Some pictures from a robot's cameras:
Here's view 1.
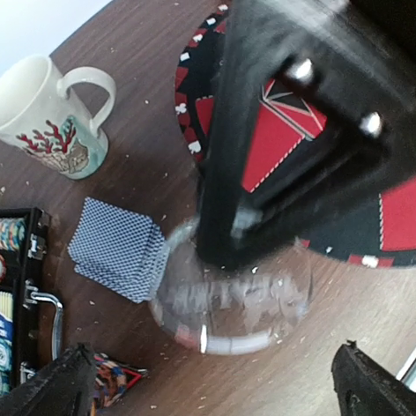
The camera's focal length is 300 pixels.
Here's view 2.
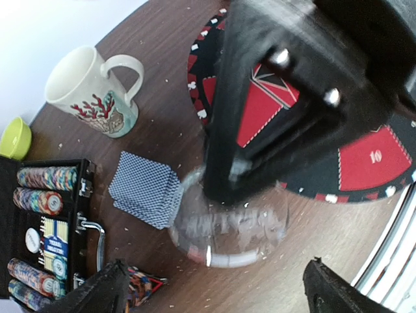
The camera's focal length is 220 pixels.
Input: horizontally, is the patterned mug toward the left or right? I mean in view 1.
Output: Left.
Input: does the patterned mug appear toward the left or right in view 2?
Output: Left.
